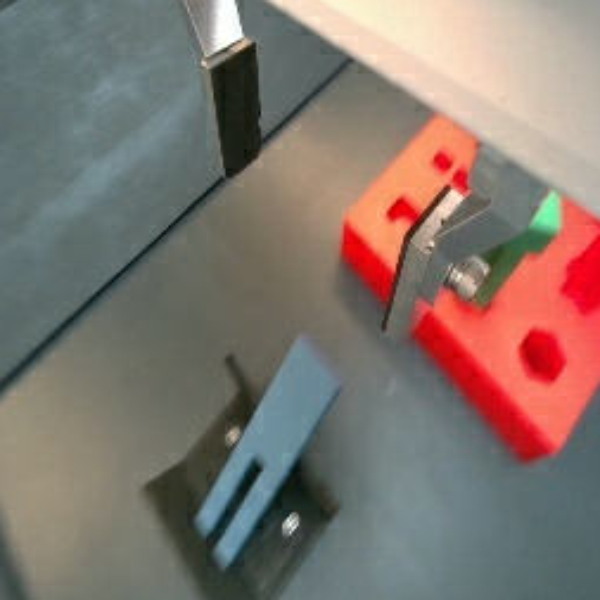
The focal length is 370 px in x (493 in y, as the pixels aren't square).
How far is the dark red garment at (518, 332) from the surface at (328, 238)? can't see any dark red garment
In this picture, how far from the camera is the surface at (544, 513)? 12.5 in
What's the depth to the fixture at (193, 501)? 12.3 in
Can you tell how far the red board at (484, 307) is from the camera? 12.8 in
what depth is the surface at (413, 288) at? 4.5 in
